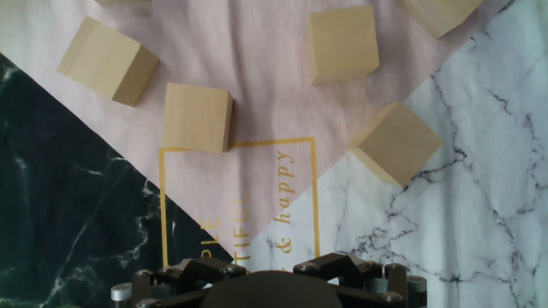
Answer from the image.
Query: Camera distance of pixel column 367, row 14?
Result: Pixel column 367, row 14 sits about 0.368 m away.
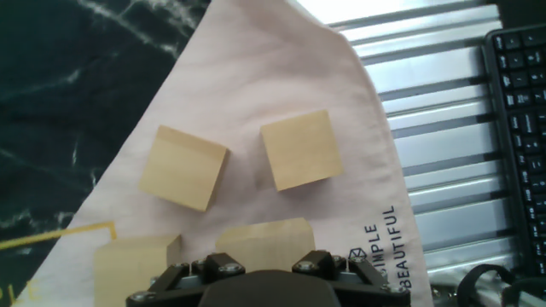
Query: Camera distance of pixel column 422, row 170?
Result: Pixel column 422, row 170 sits about 0.394 m away.
